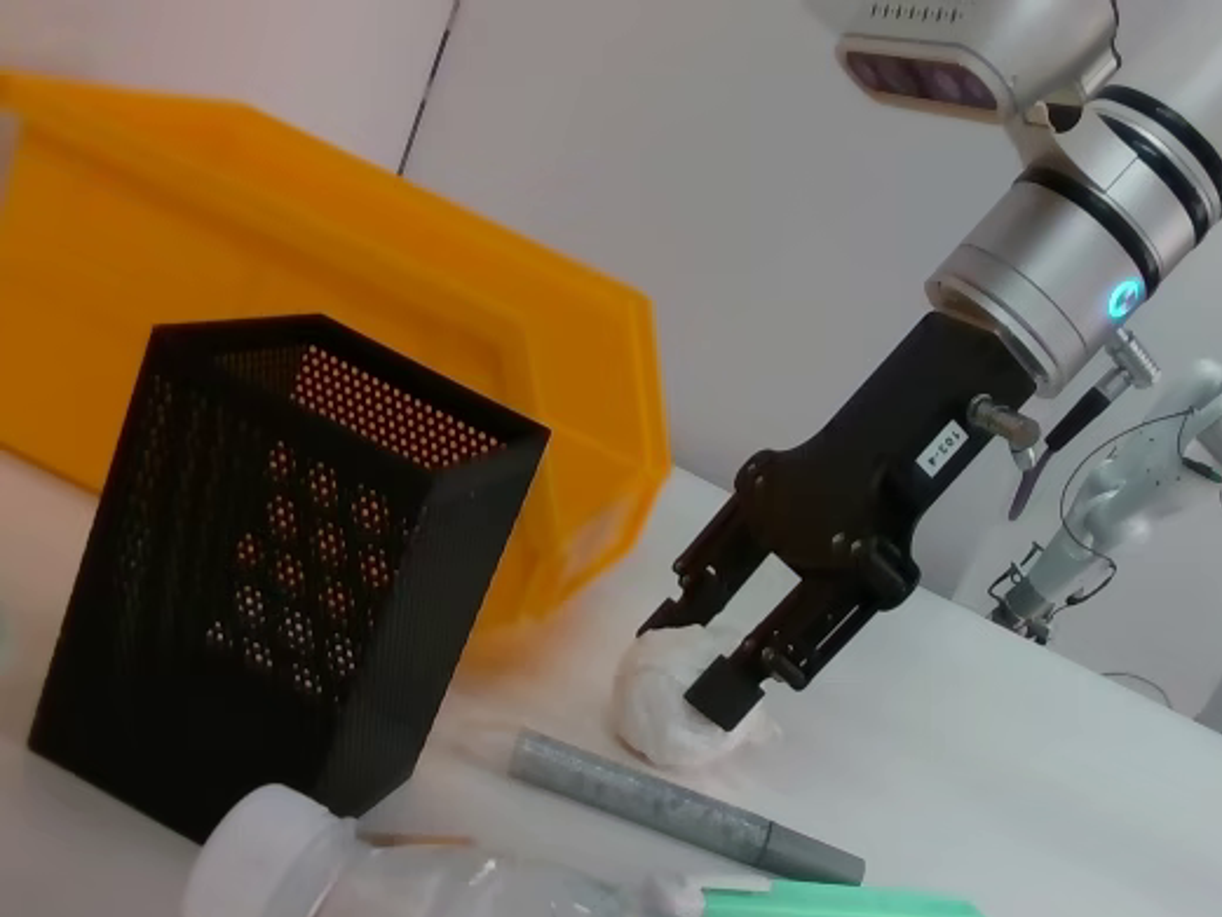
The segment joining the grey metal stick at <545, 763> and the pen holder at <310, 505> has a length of 5.3 inches.
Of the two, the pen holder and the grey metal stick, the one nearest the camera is the pen holder.
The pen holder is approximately 3.6 inches in width.
